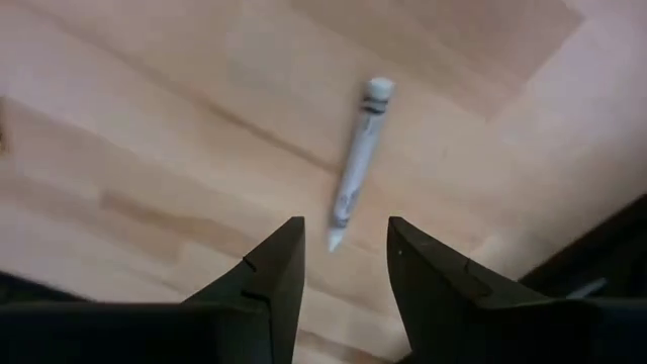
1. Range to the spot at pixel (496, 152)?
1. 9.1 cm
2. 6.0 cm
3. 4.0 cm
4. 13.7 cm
4
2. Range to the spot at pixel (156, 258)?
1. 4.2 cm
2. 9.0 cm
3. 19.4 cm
3
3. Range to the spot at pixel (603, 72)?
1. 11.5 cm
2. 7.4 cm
1
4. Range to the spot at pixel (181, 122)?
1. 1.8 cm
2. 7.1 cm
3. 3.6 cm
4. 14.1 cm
4
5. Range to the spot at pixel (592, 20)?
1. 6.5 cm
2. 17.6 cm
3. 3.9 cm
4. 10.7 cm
4
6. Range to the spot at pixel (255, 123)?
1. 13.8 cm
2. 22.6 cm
1
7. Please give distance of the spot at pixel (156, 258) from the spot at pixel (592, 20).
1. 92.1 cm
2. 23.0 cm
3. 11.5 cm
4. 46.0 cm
2
